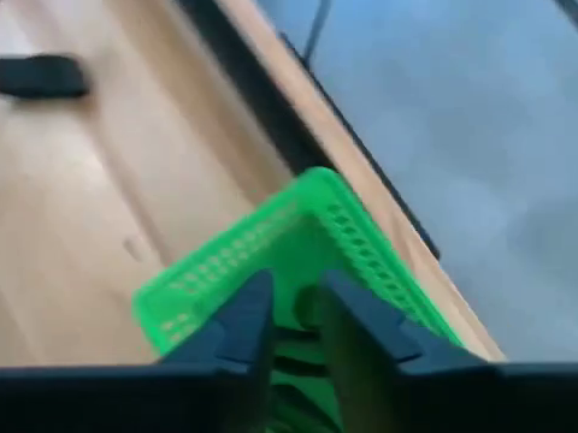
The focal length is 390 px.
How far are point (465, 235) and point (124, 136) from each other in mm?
1115

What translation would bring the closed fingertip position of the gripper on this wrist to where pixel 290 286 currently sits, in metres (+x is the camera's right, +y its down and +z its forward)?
(-0.003, 0.021, 0.113)

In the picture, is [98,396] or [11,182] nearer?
[98,396]

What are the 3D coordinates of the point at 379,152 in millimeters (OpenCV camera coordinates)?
(268, -192, 1185)

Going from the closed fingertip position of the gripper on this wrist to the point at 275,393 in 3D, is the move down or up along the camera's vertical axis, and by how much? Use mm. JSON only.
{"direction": "down", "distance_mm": 77}

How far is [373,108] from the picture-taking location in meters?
1.21

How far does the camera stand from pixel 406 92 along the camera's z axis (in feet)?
4.03

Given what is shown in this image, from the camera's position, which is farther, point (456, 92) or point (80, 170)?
point (456, 92)

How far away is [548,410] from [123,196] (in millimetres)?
233

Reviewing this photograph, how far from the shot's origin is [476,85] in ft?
4.13

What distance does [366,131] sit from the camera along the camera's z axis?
3.912 ft

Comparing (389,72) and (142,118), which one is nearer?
(142,118)

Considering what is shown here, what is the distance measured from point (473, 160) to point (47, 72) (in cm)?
121.2

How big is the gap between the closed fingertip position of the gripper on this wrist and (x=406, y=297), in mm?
100

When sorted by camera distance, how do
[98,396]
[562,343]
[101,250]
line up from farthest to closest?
1. [562,343]
2. [101,250]
3. [98,396]

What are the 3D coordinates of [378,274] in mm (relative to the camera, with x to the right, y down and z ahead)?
(45, 30, 202)

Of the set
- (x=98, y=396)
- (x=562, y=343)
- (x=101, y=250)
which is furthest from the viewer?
(x=562, y=343)

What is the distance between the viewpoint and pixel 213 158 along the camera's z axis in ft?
0.79

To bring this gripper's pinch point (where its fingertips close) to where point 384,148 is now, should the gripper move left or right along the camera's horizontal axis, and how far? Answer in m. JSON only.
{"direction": "right", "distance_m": 0.280}

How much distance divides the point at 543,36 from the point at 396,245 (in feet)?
4.75

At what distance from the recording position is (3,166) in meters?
0.23

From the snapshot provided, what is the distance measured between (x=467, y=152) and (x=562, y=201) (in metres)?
0.32

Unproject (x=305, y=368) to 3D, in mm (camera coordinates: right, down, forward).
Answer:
(8, 82, 212)

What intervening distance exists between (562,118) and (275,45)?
1.35 metres

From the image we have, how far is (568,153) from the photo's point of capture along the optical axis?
4.096ft

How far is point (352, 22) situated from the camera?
125.7cm

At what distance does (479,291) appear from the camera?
113.8 centimetres
